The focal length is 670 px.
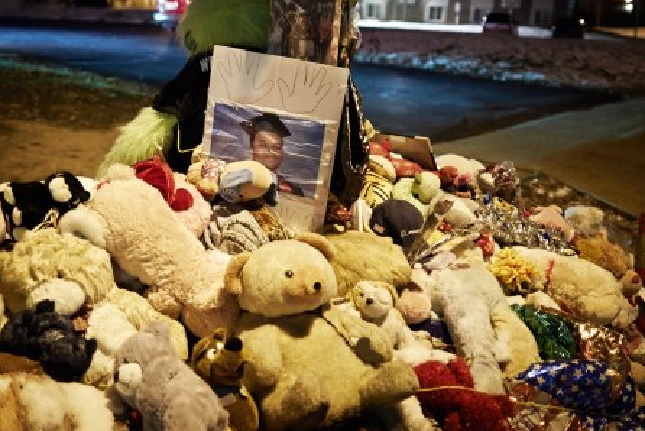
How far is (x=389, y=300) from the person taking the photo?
2850 millimetres

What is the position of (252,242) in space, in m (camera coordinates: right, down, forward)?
(-0.32, 0.12, 3.04)

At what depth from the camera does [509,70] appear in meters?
15.4

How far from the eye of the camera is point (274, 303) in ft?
8.12

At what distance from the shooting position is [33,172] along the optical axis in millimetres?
5444

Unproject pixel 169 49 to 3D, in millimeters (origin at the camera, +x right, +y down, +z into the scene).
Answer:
(-3623, -3931, 15404)

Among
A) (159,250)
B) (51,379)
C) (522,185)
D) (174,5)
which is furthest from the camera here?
(174,5)

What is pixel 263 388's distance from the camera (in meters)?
2.36

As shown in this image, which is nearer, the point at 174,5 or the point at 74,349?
the point at 74,349

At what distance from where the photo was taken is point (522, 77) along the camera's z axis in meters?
14.7

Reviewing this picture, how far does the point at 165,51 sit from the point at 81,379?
45.1ft

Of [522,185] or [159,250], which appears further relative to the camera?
[522,185]

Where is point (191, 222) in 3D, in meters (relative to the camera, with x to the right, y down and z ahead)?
(-0.62, 0.03, 3.10)

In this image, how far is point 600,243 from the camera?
169 inches

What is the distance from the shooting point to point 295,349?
2.48 metres

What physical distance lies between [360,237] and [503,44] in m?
20.8

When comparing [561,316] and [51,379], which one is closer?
[51,379]

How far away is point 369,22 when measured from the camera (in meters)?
38.9

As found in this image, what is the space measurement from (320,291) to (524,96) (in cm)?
1079

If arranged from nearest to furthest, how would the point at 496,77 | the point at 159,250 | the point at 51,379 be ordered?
1. the point at 51,379
2. the point at 159,250
3. the point at 496,77

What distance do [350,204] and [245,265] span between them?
1245 mm

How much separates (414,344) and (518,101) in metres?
9.52

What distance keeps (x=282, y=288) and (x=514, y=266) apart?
5.58 feet
